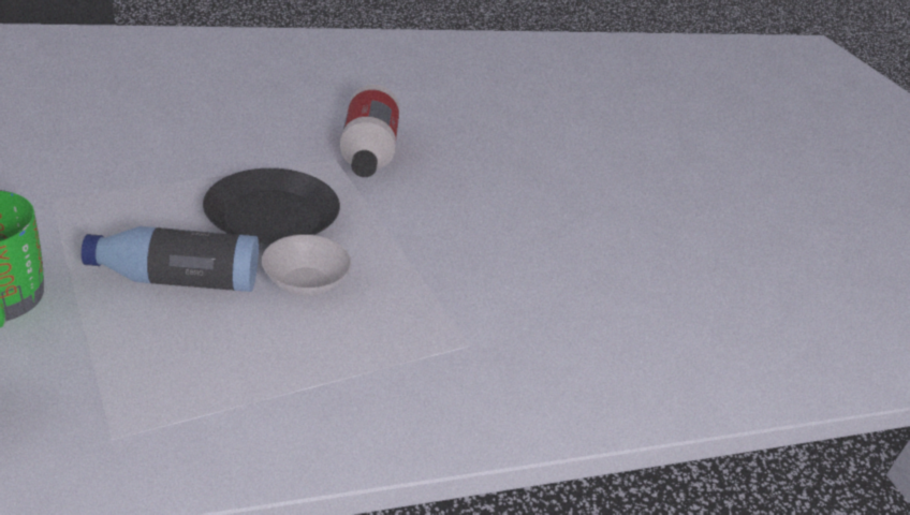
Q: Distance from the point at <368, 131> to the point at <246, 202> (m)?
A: 0.165 m
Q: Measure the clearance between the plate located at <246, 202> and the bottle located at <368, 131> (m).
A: 0.036 m
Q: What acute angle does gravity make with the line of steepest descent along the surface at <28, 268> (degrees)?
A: 2 deg
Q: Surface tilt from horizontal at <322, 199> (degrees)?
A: 38 deg
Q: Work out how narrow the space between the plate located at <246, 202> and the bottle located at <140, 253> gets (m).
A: 0.021 m
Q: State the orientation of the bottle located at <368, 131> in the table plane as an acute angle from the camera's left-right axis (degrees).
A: 90 deg
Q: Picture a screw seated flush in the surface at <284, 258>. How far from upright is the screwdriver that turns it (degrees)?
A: 49 deg
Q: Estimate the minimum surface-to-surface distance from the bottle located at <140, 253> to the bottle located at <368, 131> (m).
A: 0.184 m
